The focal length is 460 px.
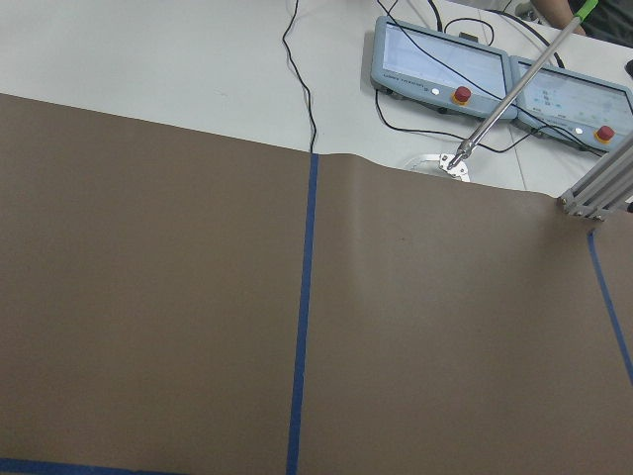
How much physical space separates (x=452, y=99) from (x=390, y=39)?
7.45 inches

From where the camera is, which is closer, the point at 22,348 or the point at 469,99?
the point at 22,348

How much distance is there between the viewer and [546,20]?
144.0 centimetres

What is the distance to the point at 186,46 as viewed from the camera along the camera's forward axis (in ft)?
2.73

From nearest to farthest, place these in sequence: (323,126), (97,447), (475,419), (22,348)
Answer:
(97,447)
(22,348)
(475,419)
(323,126)

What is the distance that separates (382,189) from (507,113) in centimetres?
43.7

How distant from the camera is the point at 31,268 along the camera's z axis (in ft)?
1.49

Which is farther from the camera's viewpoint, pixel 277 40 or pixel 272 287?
pixel 277 40

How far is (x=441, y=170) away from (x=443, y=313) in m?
0.34

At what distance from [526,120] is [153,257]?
2.449 ft

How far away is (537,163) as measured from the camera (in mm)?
869

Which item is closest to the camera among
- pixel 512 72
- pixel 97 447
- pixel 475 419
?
pixel 97 447

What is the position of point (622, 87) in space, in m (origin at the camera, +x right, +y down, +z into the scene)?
(0.680, -0.340, 1.018)

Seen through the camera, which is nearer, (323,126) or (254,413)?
(254,413)

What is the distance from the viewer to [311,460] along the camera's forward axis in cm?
41.5

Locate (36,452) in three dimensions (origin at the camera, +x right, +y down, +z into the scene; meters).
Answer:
(-0.229, 0.174, 0.373)

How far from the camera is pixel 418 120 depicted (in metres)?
0.86

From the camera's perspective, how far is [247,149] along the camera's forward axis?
59.4cm

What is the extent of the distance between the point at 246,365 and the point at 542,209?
1.534ft

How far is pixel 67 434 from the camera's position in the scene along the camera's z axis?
0.39 meters

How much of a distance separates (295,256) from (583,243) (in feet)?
1.33

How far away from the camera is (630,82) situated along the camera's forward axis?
1110 millimetres

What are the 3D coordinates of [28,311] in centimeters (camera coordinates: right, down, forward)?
(-27.2, 6.7, 43.1)
